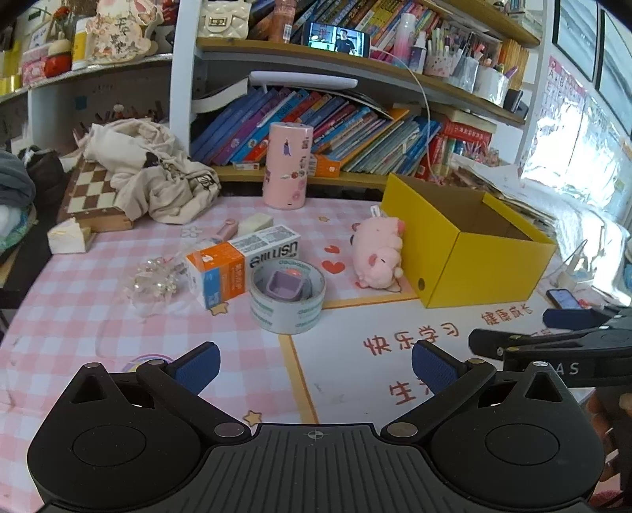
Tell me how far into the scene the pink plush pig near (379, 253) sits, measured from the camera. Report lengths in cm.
37.6
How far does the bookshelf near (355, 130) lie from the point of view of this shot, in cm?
66.2
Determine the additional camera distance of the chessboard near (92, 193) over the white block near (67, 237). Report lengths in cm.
5.2
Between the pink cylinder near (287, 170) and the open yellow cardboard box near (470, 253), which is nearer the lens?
open yellow cardboard box
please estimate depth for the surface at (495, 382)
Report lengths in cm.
7.9
